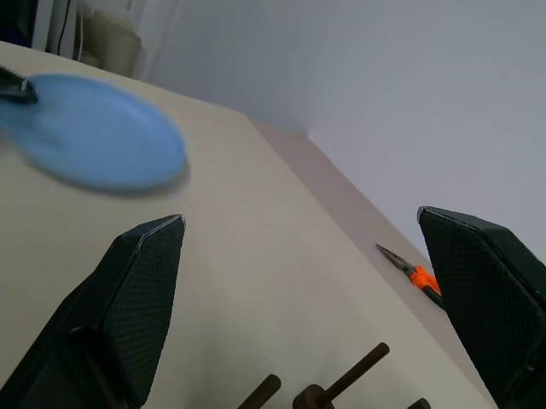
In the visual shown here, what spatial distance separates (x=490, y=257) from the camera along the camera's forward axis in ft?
0.228

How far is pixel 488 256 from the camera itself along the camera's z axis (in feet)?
0.230

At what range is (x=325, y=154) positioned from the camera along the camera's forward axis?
79.1cm

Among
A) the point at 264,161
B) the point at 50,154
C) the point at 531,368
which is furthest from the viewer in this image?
the point at 264,161

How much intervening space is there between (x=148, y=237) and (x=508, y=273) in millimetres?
74

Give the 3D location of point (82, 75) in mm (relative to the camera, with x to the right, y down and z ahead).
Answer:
(-267, -186, 478)

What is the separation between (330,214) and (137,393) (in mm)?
509

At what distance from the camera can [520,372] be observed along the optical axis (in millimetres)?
64

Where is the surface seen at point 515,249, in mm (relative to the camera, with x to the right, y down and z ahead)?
(50, 9, 68)

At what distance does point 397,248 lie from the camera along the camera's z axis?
1.930 feet

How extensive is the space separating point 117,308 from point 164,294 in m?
0.023

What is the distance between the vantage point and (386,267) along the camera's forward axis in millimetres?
505

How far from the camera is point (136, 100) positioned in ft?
1.513

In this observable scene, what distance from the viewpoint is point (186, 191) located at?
39.2 cm

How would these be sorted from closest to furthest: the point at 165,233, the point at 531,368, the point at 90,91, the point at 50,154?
the point at 531,368
the point at 165,233
the point at 50,154
the point at 90,91

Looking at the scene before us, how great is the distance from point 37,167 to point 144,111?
0.188 m

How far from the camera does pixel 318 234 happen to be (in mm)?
481

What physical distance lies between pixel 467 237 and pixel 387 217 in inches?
24.91

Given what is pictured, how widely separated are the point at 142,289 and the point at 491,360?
76 millimetres

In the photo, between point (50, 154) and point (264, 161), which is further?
point (264, 161)

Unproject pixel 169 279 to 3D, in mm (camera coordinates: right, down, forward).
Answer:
(-26, 19, 88)

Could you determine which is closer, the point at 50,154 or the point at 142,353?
the point at 142,353

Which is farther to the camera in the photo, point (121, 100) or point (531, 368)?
point (121, 100)
